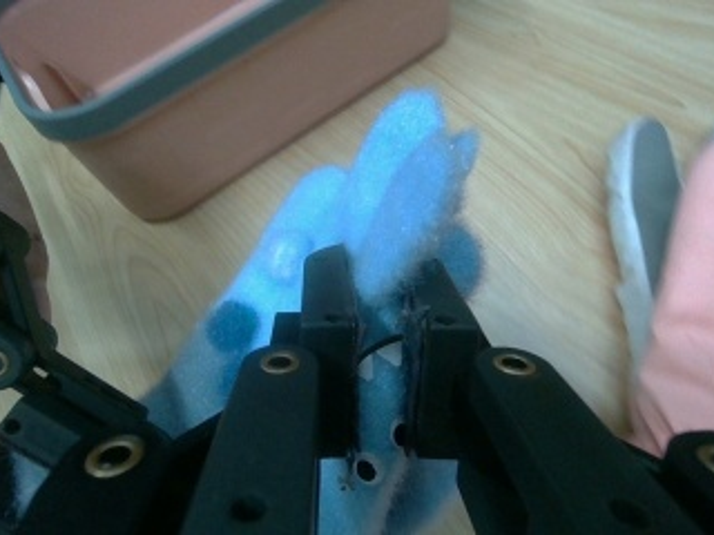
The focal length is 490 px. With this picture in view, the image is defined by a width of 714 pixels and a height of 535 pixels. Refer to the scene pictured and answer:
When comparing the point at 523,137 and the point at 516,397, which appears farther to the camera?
the point at 523,137

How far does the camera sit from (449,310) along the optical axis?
3.09 inches

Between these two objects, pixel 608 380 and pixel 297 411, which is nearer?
pixel 297 411

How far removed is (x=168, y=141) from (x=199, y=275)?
0.234 ft

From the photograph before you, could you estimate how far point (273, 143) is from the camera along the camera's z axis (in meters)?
0.289

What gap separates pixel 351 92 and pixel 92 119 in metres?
0.156

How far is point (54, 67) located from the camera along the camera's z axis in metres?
0.335

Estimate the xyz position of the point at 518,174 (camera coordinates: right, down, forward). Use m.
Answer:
(0.084, -0.048, 0.259)

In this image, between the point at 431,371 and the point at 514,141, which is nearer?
the point at 431,371

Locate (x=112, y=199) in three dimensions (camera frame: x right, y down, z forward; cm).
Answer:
(-15.7, -4.4, 29.9)

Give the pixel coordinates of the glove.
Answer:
(384, 188)

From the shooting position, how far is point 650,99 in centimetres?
27.4

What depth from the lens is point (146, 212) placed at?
27.3 cm

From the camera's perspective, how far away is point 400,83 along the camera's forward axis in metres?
0.315

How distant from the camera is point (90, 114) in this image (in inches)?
8.05

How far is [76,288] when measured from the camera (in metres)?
0.264

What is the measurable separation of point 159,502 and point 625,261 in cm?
20.0

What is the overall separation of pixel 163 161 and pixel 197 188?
0.030 meters
